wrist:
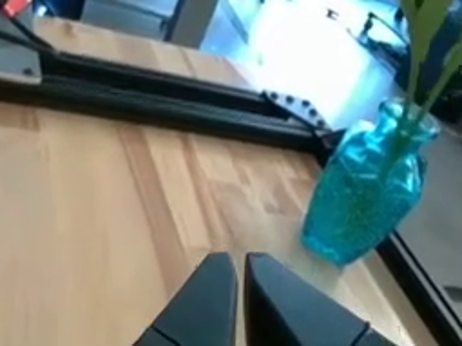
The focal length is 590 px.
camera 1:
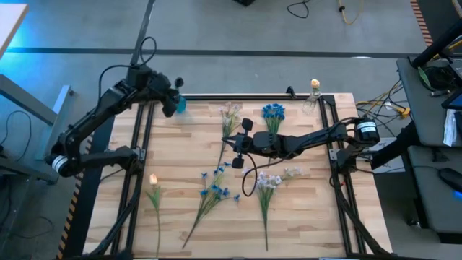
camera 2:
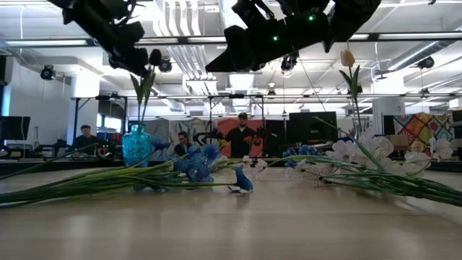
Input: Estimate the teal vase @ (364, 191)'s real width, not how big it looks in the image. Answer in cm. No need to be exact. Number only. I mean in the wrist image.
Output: 7
